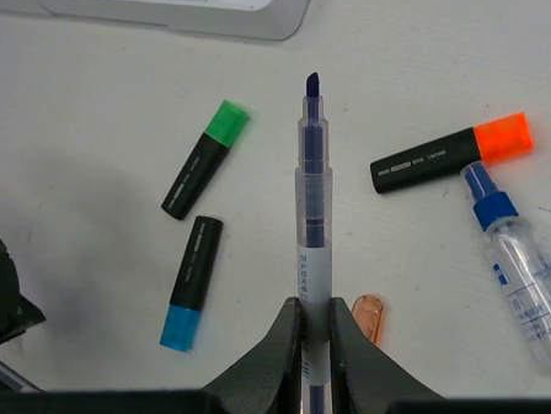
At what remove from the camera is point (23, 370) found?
0.455 m

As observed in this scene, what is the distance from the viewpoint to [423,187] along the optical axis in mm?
325

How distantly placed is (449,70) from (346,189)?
0.111 metres

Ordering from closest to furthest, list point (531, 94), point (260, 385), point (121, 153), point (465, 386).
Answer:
point (260, 385)
point (465, 386)
point (531, 94)
point (121, 153)

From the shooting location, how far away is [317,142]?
12.8cm

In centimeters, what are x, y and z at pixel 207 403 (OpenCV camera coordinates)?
(-0.5, 1.4, 3.5)

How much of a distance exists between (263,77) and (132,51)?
161 mm

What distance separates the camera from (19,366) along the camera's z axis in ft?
1.508

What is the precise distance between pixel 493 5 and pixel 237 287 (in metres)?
0.276

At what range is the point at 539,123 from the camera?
0.985 feet

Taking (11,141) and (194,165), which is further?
(11,141)

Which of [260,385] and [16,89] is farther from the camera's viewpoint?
[16,89]

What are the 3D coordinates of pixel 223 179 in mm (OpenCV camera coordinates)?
(-42, -22, 406)

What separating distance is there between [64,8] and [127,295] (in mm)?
316

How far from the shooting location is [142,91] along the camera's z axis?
0.477m

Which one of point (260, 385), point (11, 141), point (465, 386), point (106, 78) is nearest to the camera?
point (260, 385)

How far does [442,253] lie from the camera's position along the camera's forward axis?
0.307 metres

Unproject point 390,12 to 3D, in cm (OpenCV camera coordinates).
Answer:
(8.9, -14.8, 37.3)

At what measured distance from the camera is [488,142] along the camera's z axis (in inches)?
11.68

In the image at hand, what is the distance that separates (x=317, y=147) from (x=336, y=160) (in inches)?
9.33

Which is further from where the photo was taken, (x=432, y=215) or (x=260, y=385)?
(x=432, y=215)

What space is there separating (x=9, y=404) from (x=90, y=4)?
53.6 centimetres

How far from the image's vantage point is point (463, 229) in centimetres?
30.5
